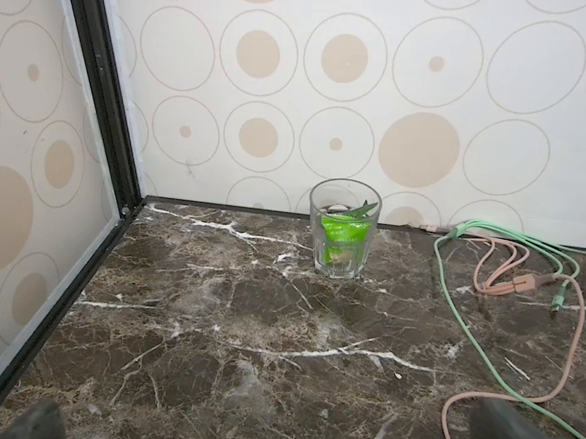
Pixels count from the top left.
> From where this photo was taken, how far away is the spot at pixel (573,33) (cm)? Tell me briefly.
47.4 centimeters, roughly.
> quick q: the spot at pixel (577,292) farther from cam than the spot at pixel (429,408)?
Yes
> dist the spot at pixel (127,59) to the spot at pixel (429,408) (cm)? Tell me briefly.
Approximately 53.3 centimeters.
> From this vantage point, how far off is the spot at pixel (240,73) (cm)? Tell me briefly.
Maybe 54.2 centimeters.
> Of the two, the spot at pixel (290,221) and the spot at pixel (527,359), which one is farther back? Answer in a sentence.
My answer is the spot at pixel (290,221).
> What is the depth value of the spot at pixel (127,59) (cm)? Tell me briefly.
Maybe 54.8 centimeters.
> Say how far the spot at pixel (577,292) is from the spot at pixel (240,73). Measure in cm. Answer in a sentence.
The distance is about 48.3 centimeters.
